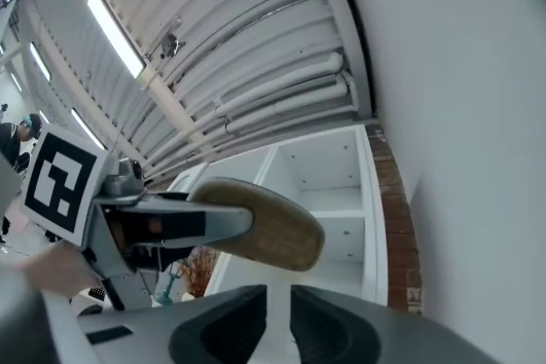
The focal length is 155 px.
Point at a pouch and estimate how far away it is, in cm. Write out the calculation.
Location: (267, 222)
Edge pixels: (246, 258), (267, 189)
Size in pixels = √((267 - 246)² + (258 - 189)²) = 72 px
True size ≈ 7.0 cm
Depth = focal length · true size / size in pixels = 155 · 7.0 / 72 = 15.1 cm
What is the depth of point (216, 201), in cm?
13.5
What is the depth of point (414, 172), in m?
0.44
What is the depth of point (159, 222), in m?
0.10
